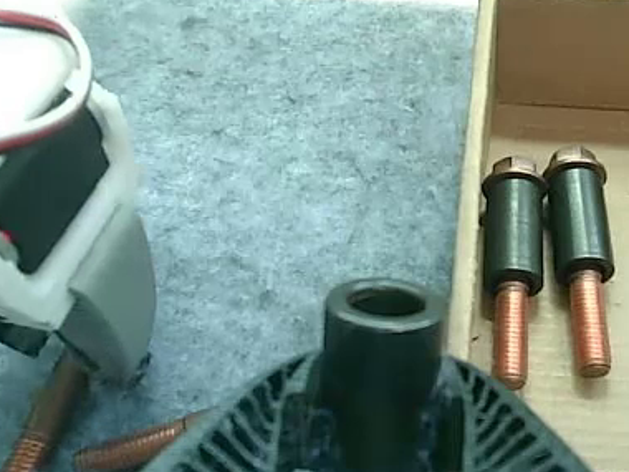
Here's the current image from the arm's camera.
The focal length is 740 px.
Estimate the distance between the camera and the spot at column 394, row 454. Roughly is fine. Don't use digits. One hundred twelve millimetres.
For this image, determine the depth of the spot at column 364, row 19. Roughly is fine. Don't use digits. Three hundred ten millimetres.
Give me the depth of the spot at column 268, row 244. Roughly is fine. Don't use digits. Two hundred forty-six millimetres.
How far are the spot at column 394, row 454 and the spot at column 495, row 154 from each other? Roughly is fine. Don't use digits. One hundred sixty-five millimetres.
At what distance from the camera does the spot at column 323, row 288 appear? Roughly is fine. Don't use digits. Two hundred thirty-three millimetres.
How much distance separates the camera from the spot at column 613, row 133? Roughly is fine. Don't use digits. Two hundred fifty-six millimetres.
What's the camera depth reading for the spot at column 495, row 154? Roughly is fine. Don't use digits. Two hundred fifty-six millimetres.
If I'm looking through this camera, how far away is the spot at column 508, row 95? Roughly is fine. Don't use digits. Two hundred sixty-six millimetres.
